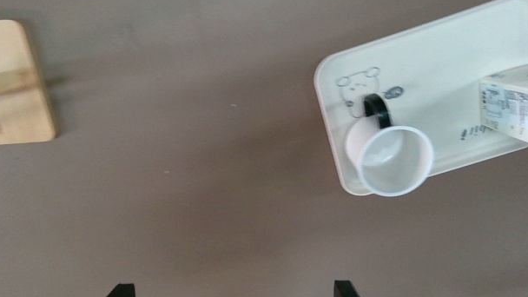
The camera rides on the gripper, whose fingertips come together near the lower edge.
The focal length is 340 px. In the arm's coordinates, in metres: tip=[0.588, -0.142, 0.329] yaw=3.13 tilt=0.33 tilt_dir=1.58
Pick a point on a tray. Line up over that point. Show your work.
Tray: pixel (438, 62)
Going straight down, the gripper lands at: (248, 110)
Gap right in the picture ≈ 0.257 m
Gap up in the picture ≈ 0.061 m
Picture right, in the arm's axes = (cos(yaw), sin(yaw)) = (cos(3.13), sin(3.13)) = (-1.000, 0.012)
Picture up, in the arm's axes = (-sin(yaw), cos(yaw)) = (-0.012, -1.000)
Move = gap right × picture right + gap up × picture up = 0.257 × (-1.000, 0.012) + 0.061 × (-0.012, -1.000) = (-0.258, -0.058) m
Goal = tip + move = (0.588, -0.142) + (-0.258, -0.058) = (0.330, -0.200) m
Distance to move = √((-0.258)² + (-0.058)²) = 0.264 m
Already lined up (within 0.02 m)? 0.264 ≥ 0.02, so no
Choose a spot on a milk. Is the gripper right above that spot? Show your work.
Milk: pixel (509, 107)
Going straight down, the gripper lands at: (248, 110)
Gap right in the picture ≈ 0.330 m
Gap up in the picture ≈ 0.013 m
Picture right, in the arm's axes = (cos(yaw), sin(yaw)) = (cos(3.13), sin(3.13)) = (-1.000, 0.012)
Picture up, in the arm's axes = (-sin(yaw), cos(yaw)) = (-0.012, -1.000)
Move = gap right × picture right + gap up × picture up = 0.330 × (-1.000, 0.012) + 0.013 × (-0.012, -1.000) = (-0.330, -0.009) m
Goal = tip + move = (0.588, -0.142) + (-0.330, -0.009) = (0.258, -0.151) m
Distance to move = √((-0.330)² + (-0.009)²) = 0.330 m
Lined up (within 0.02 m)? 0.330 ≥ 0.02, so no
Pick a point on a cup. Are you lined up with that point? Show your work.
Cup: pixel (395, 156)
Going straight down, the gripper lands at: (248, 110)
Gap right in the picture ≈ 0.217 m
Gap up in the picture ≈ -0.073 m
Picture right, in the arm's axes = (cos(yaw), sin(yaw)) = (cos(3.13), sin(3.13)) = (-1.000, 0.012)
Picture up, in the arm's axes = (-sin(yaw), cos(yaw)) = (-0.012, -1.000)
Move = gap right × picture right + gap up × picture up = 0.217 × (-1.000, 0.012) + (-0.073) × (-0.012, -1.000) = (-0.216, 0.076) m
Goal = tip + move = (0.588, -0.142) + (-0.216, 0.076) = (0.372, -0.066) m
Distance to move = √((-0.216)² + 0.076²) = 0.229 m
Lined up (within 0.02 m)? 0.229 ≥ 0.02, so no
